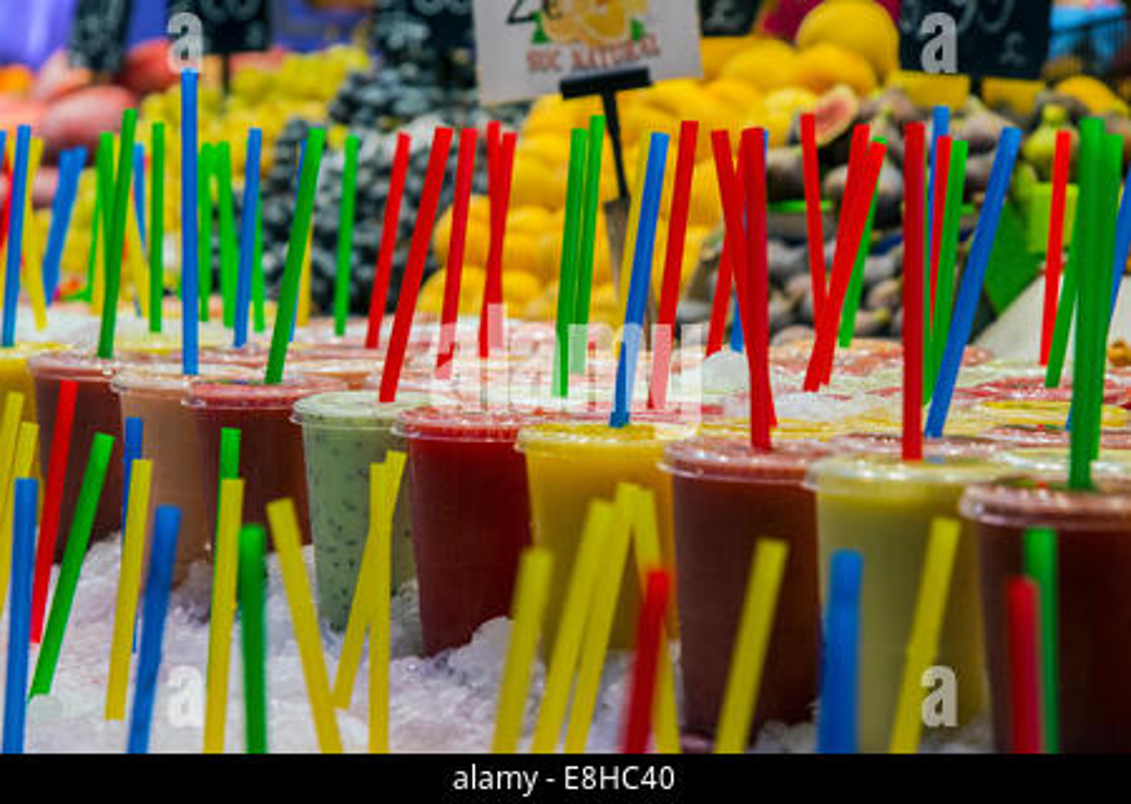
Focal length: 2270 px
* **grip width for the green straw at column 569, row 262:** 0.7cm.
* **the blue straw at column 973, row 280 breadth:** 0.8cm.
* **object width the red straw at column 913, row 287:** 0.6cm.
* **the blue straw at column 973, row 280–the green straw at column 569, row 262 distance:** 20.0cm.
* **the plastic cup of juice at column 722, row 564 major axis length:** 11.4cm.
